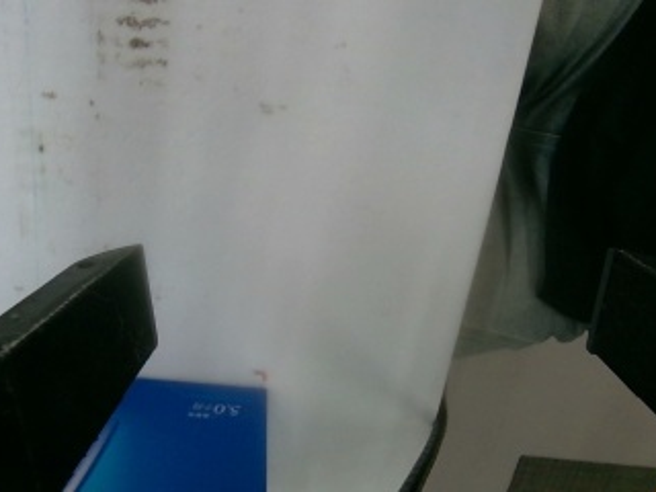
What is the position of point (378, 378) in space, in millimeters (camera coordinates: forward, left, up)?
(344, -39, -102)

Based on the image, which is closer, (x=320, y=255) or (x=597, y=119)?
(x=320, y=255)

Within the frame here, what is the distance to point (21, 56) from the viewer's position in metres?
0.249

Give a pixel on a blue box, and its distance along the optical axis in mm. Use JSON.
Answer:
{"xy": [183, 435], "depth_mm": 273}

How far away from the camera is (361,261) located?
1.026ft

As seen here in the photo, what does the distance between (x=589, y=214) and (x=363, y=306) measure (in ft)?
0.754

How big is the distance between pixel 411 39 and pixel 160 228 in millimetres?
197

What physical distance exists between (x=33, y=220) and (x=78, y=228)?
2.7cm

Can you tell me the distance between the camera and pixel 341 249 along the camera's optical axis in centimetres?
30.8

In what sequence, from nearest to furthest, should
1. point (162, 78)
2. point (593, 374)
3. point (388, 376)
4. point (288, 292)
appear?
point (162, 78) < point (288, 292) < point (388, 376) < point (593, 374)

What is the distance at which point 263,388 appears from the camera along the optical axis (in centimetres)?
33.1

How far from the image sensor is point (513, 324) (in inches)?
17.57

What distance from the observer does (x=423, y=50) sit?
27.5cm

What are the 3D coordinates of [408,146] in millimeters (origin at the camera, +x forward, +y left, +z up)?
(293, -53, 65)

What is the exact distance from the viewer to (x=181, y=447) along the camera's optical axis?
26.4 cm

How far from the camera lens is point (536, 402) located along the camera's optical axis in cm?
122.7

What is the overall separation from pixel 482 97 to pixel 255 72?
5.76 inches

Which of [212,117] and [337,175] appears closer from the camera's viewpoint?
[212,117]
